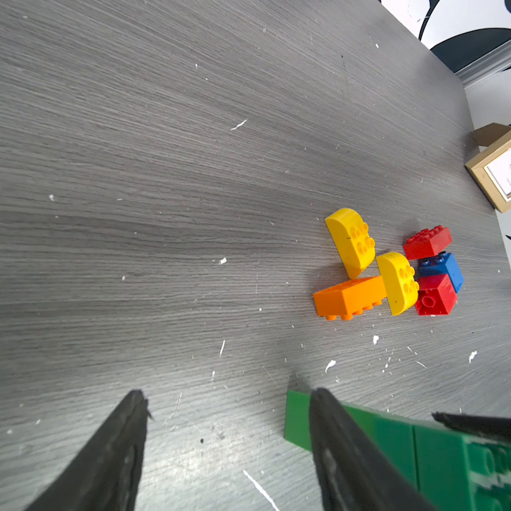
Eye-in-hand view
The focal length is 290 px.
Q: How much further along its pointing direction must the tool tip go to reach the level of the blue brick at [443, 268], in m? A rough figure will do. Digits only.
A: 0.24
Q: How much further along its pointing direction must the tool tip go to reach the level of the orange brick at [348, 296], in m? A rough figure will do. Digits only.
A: 0.13
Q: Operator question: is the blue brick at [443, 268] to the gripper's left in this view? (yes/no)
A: no
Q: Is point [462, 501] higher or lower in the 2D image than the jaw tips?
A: lower
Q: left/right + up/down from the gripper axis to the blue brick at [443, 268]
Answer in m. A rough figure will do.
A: 0.27 right, then 0.09 down
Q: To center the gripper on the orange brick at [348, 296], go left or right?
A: right
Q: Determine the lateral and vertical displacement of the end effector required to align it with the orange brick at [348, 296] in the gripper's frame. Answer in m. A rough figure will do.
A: 0.10 right, then 0.05 down
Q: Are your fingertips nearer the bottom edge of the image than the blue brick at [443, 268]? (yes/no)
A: yes
